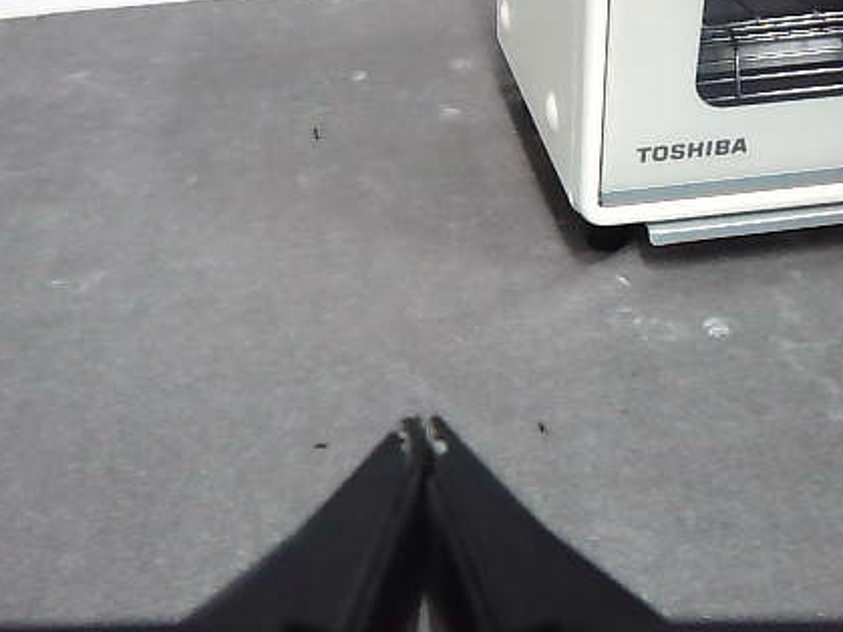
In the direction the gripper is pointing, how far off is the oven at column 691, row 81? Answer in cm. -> about 22.5 centimetres
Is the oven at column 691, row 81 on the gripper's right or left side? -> right
